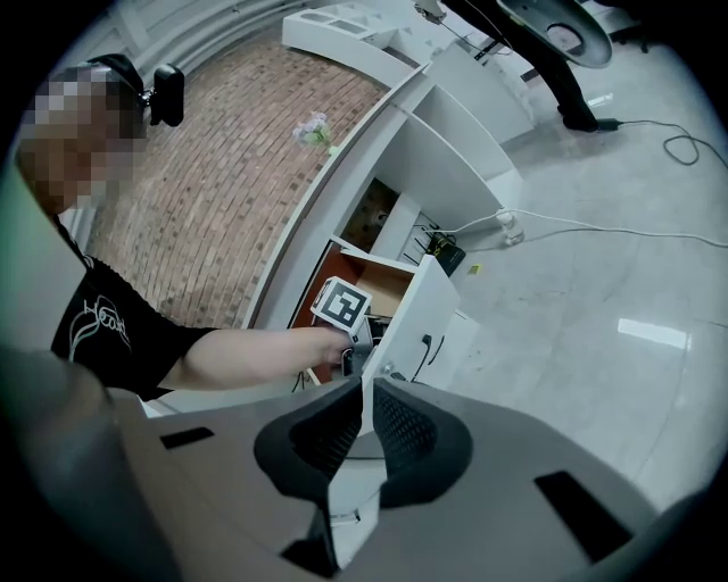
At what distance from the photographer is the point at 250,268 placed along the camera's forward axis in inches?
34.25

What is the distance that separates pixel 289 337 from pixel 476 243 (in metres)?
1.005

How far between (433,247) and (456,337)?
2.248ft

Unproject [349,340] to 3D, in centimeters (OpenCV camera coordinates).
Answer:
(-2.4, 8.2, 26.8)

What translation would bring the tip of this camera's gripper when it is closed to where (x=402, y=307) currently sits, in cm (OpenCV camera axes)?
(5.2, -3.1, 9.5)

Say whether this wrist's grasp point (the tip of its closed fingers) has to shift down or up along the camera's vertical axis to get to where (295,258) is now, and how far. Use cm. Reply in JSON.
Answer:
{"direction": "up", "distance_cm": 12.9}

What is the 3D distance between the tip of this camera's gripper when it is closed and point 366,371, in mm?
108

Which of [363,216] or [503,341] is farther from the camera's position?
[363,216]

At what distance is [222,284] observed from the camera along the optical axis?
82.4 centimetres

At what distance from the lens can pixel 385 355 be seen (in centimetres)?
20.1

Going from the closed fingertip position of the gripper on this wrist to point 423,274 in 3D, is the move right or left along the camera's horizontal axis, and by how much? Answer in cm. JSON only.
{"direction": "right", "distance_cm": 7.8}

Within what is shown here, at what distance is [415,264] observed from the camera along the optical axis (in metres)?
1.082

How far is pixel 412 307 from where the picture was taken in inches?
8.03

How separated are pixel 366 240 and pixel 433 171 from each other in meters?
0.543

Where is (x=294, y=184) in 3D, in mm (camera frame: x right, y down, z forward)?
(-419, -621, 881)

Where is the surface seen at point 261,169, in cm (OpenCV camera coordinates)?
(-61.6, -71.1, 80.4)

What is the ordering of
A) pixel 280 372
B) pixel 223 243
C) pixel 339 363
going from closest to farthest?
pixel 280 372
pixel 339 363
pixel 223 243

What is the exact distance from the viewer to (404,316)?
19.9cm

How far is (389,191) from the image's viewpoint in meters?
1.033

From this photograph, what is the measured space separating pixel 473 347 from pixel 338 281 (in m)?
0.671

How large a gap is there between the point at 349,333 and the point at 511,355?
2.027 feet

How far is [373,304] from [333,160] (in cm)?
37.9

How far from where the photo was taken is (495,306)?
2.022ft

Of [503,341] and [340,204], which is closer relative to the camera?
[340,204]

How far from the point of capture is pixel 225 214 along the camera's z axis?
78.0 cm

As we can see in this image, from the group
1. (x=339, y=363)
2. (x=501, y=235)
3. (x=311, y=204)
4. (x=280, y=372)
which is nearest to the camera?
(x=280, y=372)

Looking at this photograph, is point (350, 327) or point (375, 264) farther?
point (375, 264)
